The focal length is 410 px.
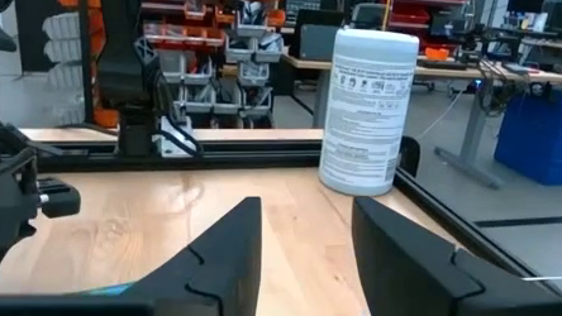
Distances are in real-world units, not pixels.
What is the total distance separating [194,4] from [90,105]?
0.961m

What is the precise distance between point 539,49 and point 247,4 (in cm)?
435.9

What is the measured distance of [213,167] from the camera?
1.968 feet

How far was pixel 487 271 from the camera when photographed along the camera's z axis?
68mm

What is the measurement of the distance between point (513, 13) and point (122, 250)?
5600 mm

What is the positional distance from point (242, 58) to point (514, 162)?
7.396 ft

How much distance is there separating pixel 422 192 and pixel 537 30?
200.44 inches

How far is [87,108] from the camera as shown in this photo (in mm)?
2459

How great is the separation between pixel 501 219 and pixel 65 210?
2532mm

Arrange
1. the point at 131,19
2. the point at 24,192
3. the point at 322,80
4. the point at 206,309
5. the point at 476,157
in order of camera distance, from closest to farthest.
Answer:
the point at 206,309 → the point at 24,192 → the point at 131,19 → the point at 322,80 → the point at 476,157

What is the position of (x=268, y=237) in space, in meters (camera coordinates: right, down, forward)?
(-0.014, 0.086, 0.451)

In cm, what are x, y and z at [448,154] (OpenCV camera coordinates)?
(128.0, -2.7, 317.2)

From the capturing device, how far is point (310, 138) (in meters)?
0.737

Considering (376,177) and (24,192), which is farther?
(376,177)

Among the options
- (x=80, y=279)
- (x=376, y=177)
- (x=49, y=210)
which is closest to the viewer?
(x=49, y=210)

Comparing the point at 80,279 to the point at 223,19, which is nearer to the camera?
the point at 80,279

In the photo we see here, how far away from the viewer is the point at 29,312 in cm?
3.4

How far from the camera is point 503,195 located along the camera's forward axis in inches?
105.83

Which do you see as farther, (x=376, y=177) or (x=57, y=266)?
(x=376, y=177)

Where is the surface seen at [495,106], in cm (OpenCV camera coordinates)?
(148.4, -35.8, 286.1)

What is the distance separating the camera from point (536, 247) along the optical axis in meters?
2.133

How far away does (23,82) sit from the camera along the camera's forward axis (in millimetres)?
3497

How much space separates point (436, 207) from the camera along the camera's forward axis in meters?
0.524
